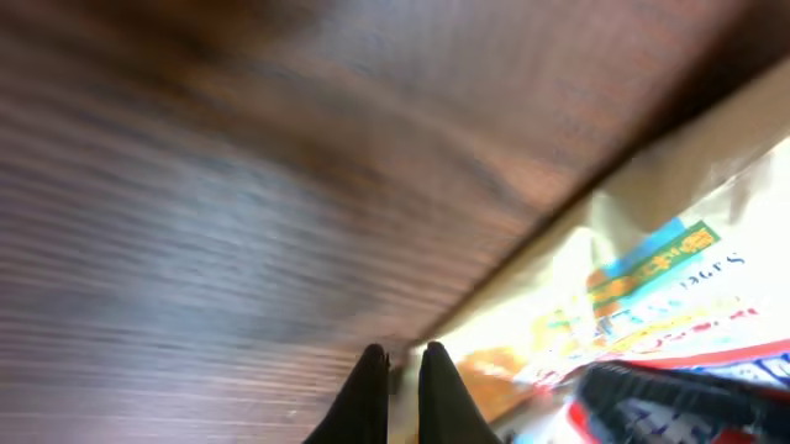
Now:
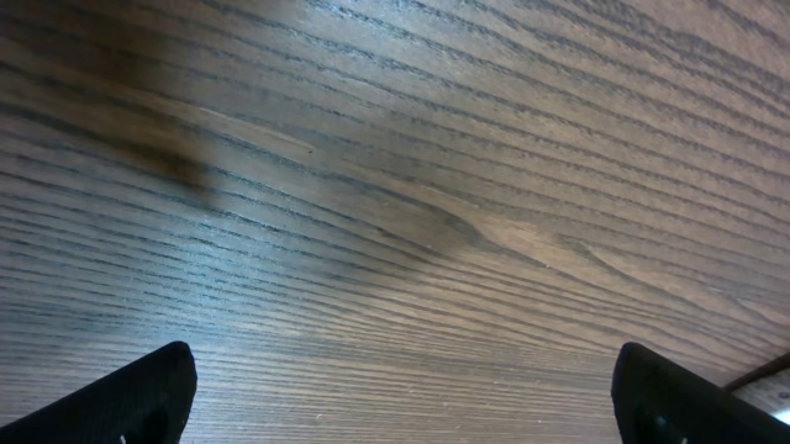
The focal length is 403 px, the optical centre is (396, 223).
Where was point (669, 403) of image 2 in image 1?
on the gripper
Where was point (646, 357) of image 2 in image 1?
on the gripper
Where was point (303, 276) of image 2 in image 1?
[262, 235]
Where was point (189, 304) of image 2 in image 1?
[102, 267]
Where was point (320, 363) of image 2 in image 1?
[292, 351]
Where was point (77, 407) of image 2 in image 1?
on the gripper
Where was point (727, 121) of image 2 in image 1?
out of view
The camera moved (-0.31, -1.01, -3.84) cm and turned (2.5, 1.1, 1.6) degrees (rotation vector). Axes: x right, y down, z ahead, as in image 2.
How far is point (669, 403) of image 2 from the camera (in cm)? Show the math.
In image 1: it moves with the camera, so can't triangulate
Depth by eye ≈ 7.5 cm
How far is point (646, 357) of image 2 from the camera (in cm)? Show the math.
In image 1: it moves with the camera, so can't triangulate
Depth by eye ≈ 8.3 cm
